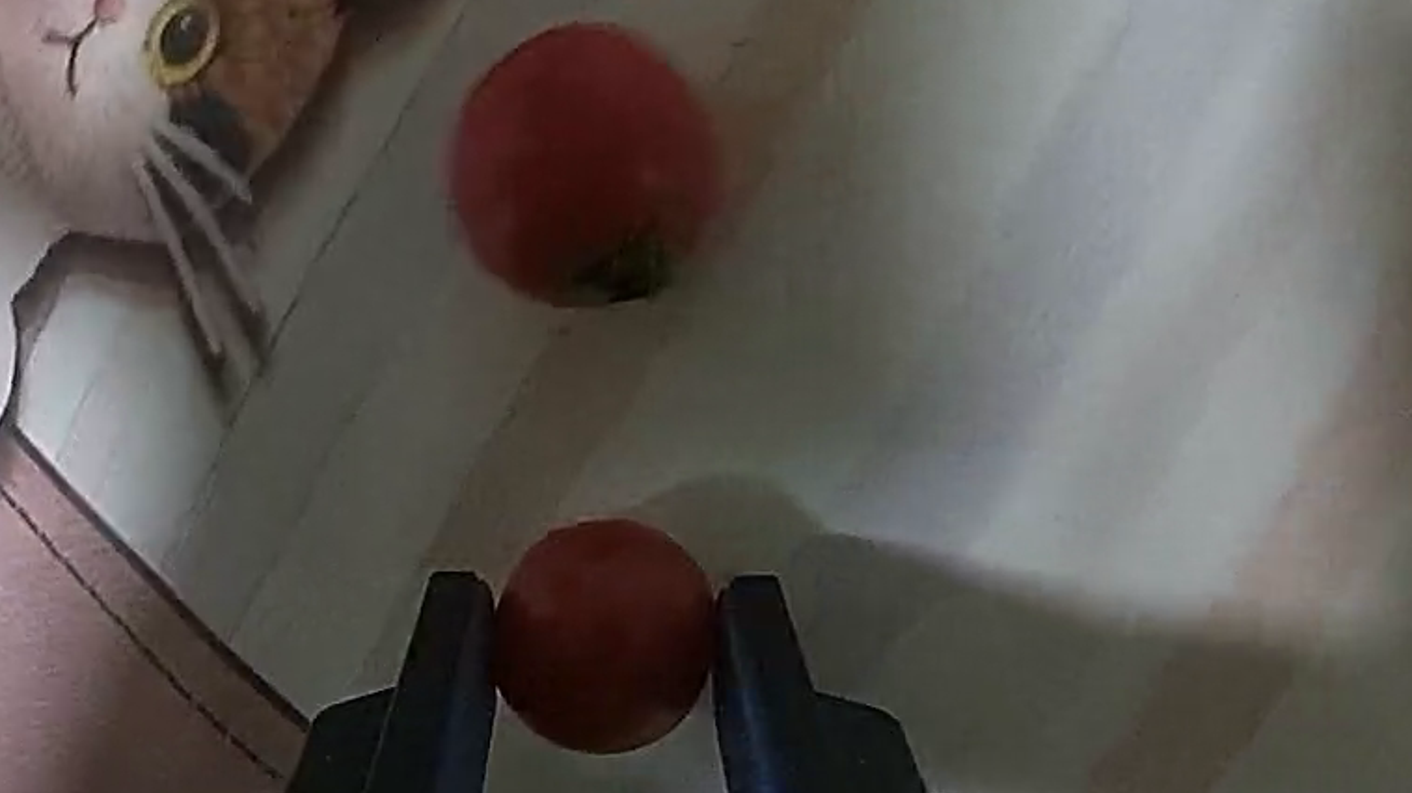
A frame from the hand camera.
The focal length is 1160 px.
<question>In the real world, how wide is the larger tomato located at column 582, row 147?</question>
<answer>~0.031 metres</answer>
